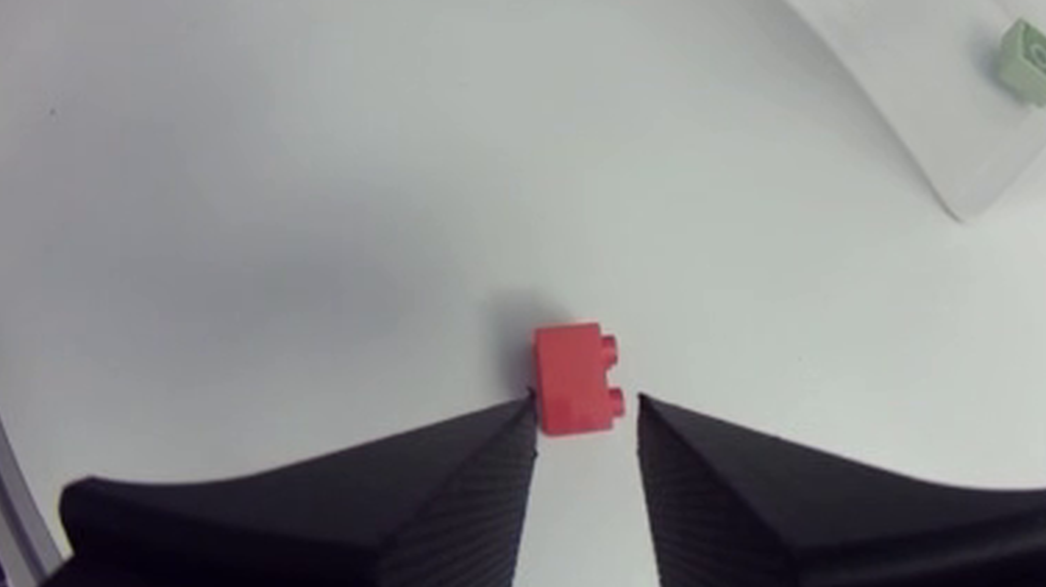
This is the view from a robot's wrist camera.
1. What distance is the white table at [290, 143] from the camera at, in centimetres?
22.4 cm
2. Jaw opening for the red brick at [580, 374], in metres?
0.023 m
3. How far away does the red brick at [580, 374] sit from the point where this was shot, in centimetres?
17.6 cm
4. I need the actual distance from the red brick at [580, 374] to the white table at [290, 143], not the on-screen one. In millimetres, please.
145 mm
